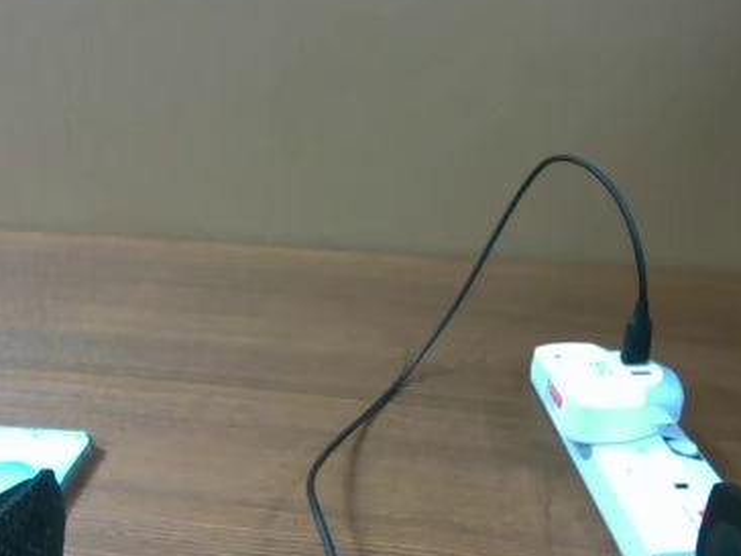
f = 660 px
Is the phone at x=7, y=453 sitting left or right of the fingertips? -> Left.
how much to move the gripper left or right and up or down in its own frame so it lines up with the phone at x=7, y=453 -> Left by 20.8 centimeters; down by 16.9 centimeters.
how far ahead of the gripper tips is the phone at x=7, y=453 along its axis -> 21.3 centimeters.
